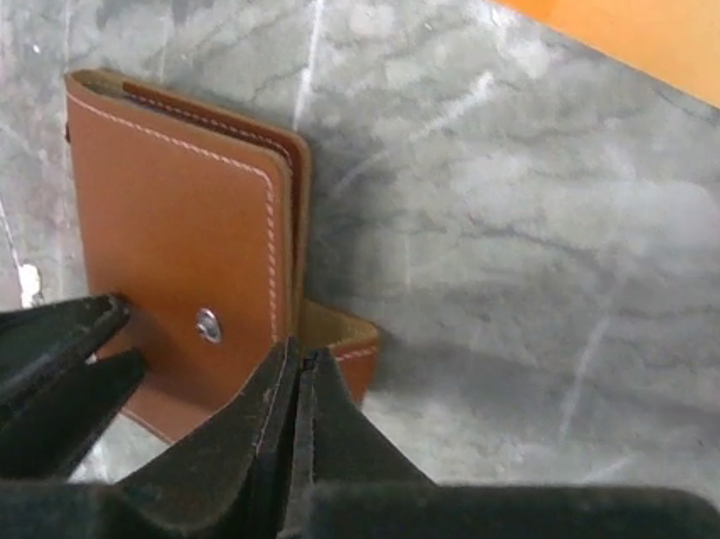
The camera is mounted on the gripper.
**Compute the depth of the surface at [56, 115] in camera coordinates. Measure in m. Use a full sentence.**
From the viewpoint of this photo, the surface at [56, 115] is 0.21 m away.

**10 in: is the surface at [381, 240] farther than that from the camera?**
no

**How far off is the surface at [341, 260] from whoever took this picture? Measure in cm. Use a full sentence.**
The distance between the lens and the surface at [341, 260] is 17 cm.

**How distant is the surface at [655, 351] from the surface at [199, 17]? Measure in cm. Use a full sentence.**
The real-world distance between the surface at [199, 17] and the surface at [655, 351] is approximately 12 cm.

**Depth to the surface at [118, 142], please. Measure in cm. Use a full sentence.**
From the viewpoint of this photo, the surface at [118, 142] is 17 cm away.

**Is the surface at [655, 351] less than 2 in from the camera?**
no

